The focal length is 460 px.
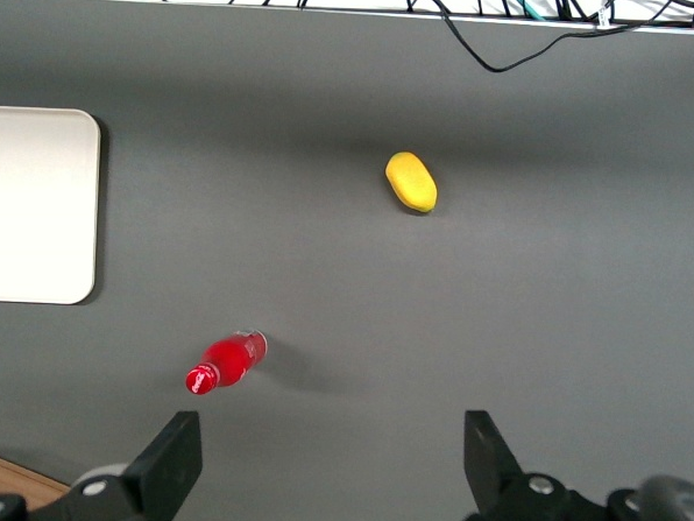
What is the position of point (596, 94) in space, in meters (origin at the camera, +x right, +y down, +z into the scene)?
(0.338, -0.224, 0.622)

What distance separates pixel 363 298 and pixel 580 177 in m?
0.336

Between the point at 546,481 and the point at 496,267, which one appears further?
the point at 496,267

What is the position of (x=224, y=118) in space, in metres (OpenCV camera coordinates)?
(-0.168, -0.195, 0.639)

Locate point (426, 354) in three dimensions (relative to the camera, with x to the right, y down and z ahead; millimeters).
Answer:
(110, 130, 634)

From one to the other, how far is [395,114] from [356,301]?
0.261 metres

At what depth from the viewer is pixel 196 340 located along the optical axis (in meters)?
0.645

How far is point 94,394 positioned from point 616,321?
727 mm

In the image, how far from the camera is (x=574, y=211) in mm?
622

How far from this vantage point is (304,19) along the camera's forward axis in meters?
0.632

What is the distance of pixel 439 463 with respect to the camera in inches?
25.31

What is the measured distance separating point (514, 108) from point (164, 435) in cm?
62.4

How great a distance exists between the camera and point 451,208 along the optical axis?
62.8 cm

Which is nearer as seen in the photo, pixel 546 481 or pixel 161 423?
pixel 546 481

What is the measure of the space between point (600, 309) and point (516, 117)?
285 millimetres

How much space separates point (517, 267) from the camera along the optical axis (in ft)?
2.051

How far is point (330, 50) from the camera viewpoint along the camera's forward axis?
63.3 centimetres

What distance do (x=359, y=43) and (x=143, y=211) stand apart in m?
0.375

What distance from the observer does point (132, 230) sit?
2.125 ft

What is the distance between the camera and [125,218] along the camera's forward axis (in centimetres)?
64.8
